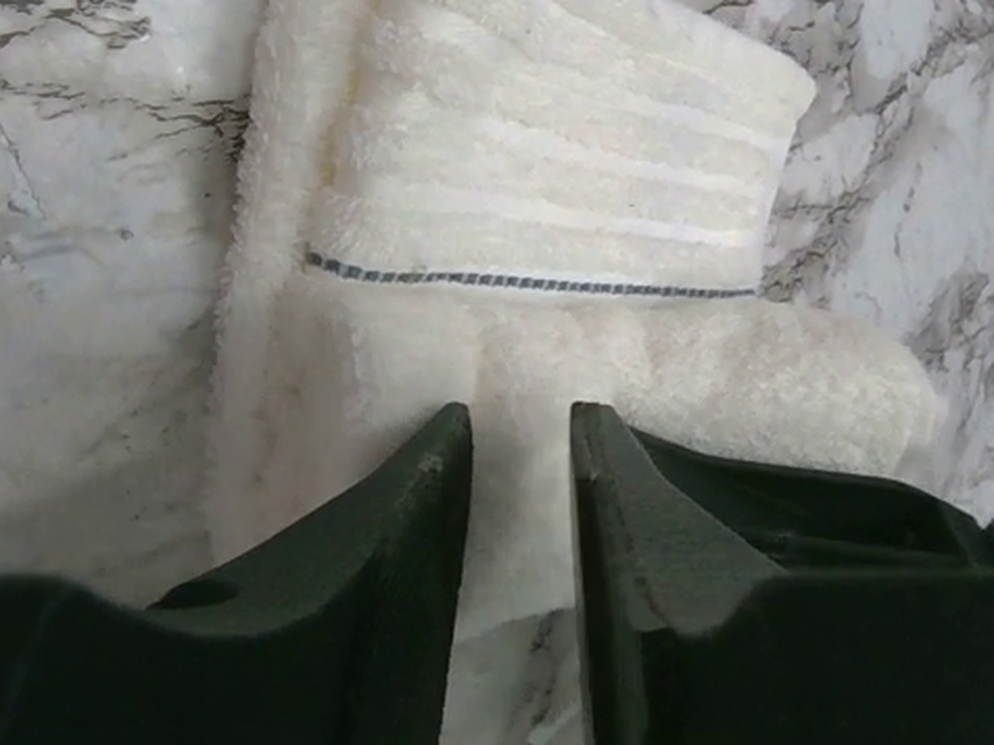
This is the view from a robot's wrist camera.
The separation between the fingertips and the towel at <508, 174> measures 5.4 centimeters.
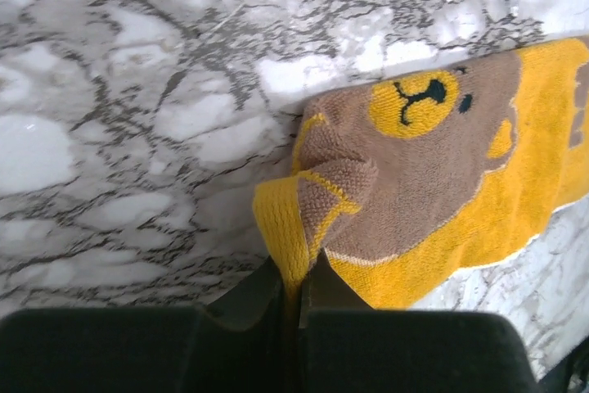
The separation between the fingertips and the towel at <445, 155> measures 8.8 centimeters.
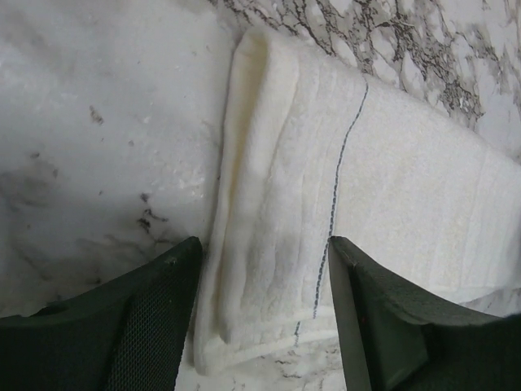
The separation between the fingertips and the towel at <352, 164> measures 8.0 centimeters.
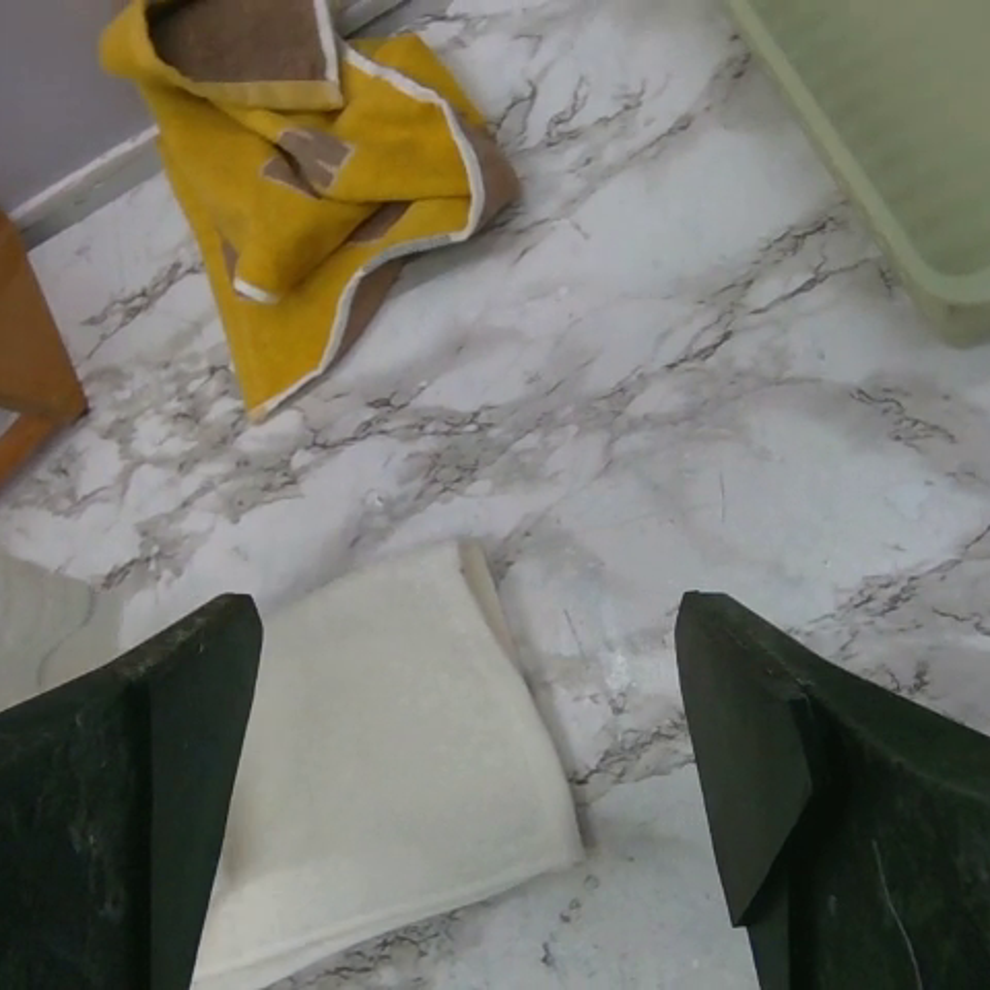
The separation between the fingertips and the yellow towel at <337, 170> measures 33.2 centimeters.
